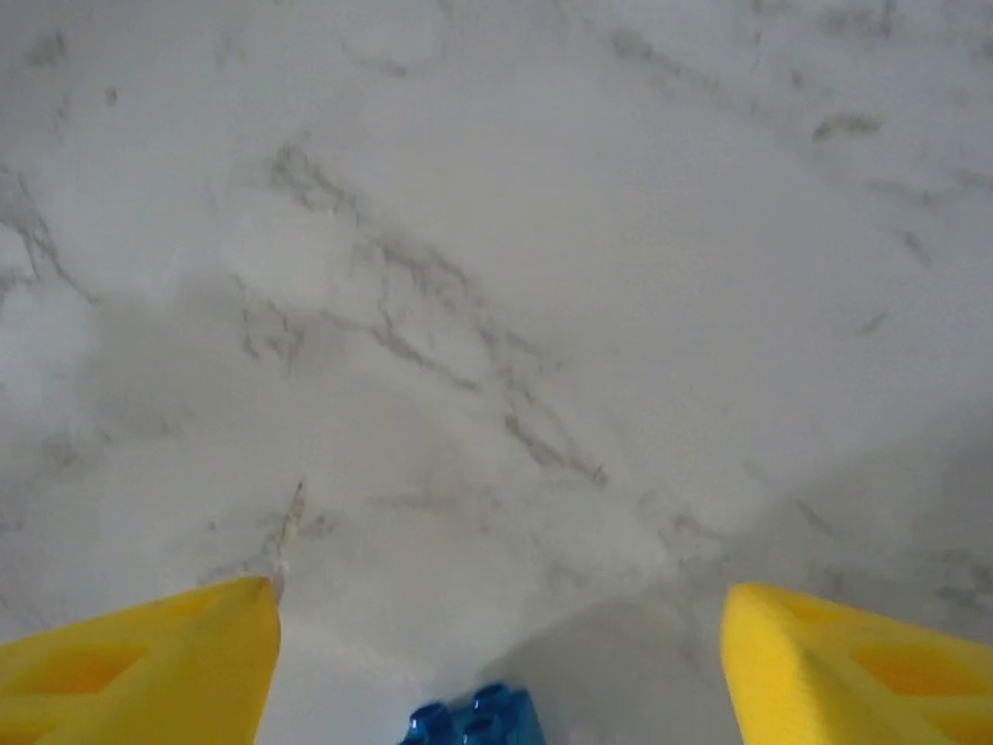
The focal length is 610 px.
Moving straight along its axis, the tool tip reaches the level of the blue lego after 2.3 cm.
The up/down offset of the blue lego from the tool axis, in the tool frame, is 5.5 cm down.
